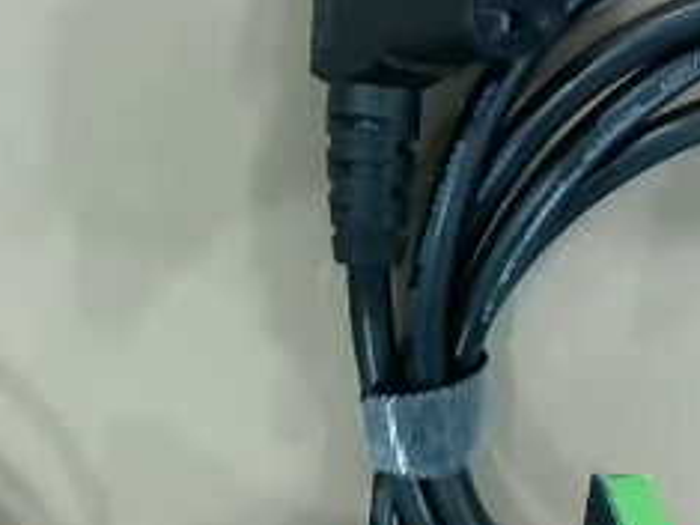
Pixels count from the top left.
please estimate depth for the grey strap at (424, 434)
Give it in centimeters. 15.6 centimeters
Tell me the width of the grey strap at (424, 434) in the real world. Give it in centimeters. 1.9 centimeters
